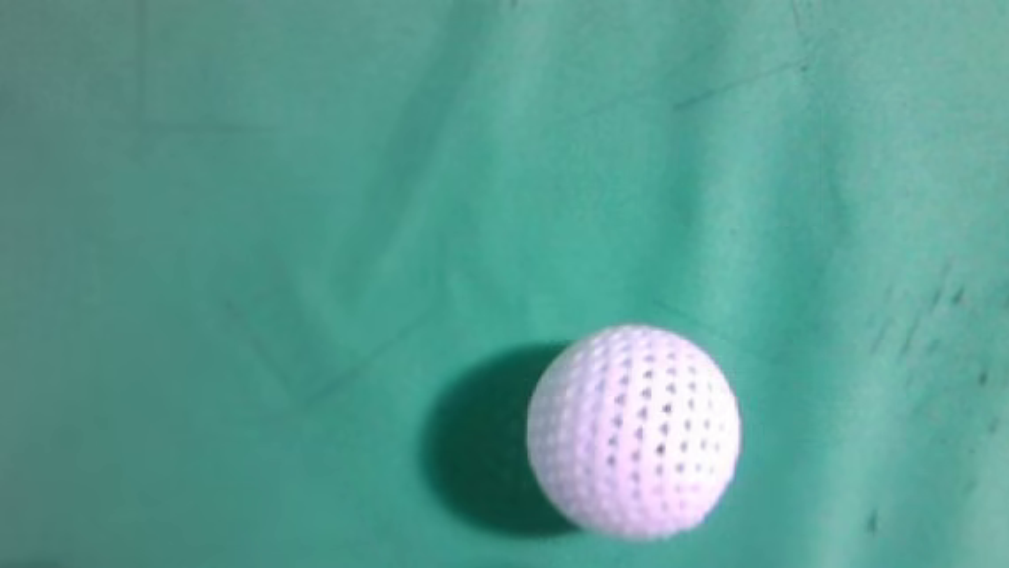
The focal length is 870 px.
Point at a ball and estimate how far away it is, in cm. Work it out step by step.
Position in the image: (634, 432)
Endpoints: (528, 432), (740, 432)
Size in the image = 740 - 528 = 212 px
Physical size ≈ 3.8 cm
Depth = focal length × physical size / size in the image = 870 × 3.8 / 212 = 15.6 cm
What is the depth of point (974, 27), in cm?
18.9
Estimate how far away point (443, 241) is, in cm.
19.2
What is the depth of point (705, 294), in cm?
19.2
